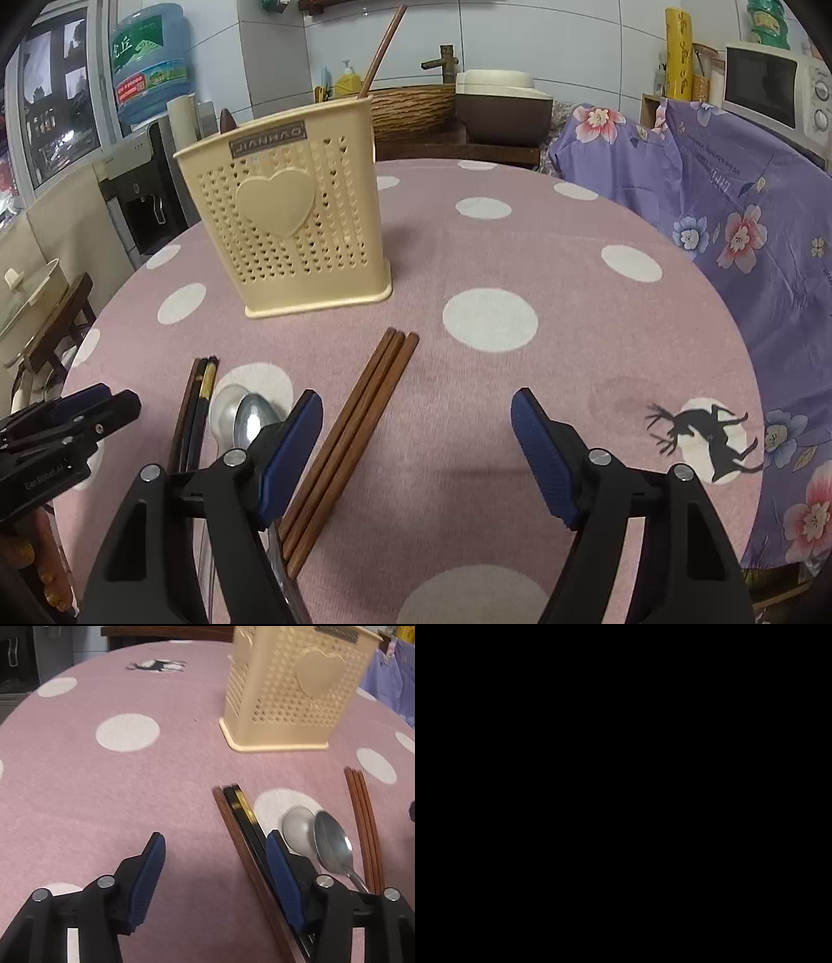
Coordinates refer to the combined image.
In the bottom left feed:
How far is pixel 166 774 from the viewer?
0.208m

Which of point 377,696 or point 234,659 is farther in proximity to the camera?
point 377,696

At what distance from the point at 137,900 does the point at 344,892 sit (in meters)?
0.074

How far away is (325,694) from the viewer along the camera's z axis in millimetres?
200

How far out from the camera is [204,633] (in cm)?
63.4

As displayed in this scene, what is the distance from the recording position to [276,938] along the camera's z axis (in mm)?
128

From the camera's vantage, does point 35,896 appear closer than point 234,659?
Yes

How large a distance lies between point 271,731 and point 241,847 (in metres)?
0.126

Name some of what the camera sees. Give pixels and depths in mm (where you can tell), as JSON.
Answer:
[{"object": "round table", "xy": [99, 786], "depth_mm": 189}, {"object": "cream perforated utensil holder", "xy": [296, 678], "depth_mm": 180}, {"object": "water dispenser", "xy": [6, 643]}]

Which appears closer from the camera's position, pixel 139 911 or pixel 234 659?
pixel 139 911

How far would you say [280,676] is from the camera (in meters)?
0.178

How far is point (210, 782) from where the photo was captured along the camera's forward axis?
0.208 metres

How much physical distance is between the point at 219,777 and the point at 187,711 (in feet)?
0.372

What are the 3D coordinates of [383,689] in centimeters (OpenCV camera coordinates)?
(65.9, -37.9, 64.0)

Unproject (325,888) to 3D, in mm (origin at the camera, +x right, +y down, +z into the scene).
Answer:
(41, 34, 72)

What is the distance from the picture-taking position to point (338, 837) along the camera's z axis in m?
0.163

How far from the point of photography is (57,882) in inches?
5.19

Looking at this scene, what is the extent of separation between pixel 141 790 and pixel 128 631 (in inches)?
28.68
